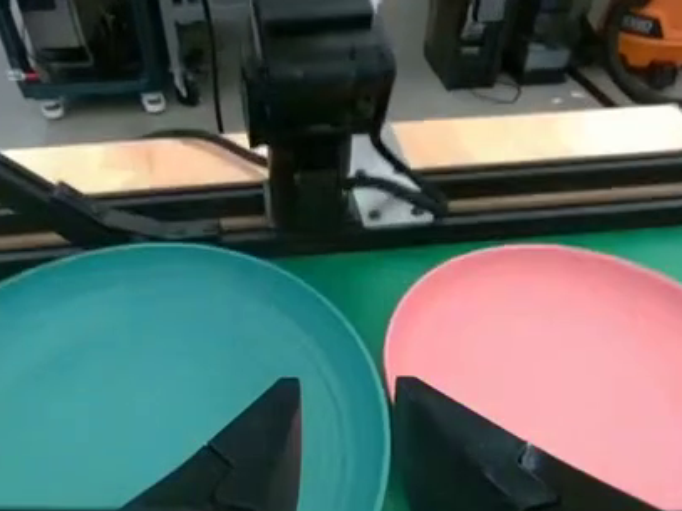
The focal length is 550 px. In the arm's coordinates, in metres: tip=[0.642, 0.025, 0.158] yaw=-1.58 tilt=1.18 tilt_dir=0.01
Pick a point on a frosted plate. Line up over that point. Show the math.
Frosted plate: pixel (89, 369)
Spot straight below the gripper: below the picture
Error right in the picture ≈ -0.129 m
Error up in the picture ≈ 0.126 m
Picture right, in the arm's axes = (cos(yaw), sin(yaw)) = (cos(-1.58), sin(-1.58)) = (-0.009, -1.000)
Picture up, in the arm's axes = (-sin(yaw), cos(yaw)) = (1.000, -0.009)
Move = error right * picture right + error up * picture up = -0.129 * (-0.009, -1.000) + 0.126 * (1.000, -0.009) = (0.127, 0.128) m
New position = tip + move = (0.642, 0.025) + (0.127, 0.128) = (0.769, 0.153) m
Distance to move = sqrt(0.127^2 + 0.128^2) = 0.180 m
Lined up to begin with (within 0.02 m)? 0.180 >= 0.02, so no
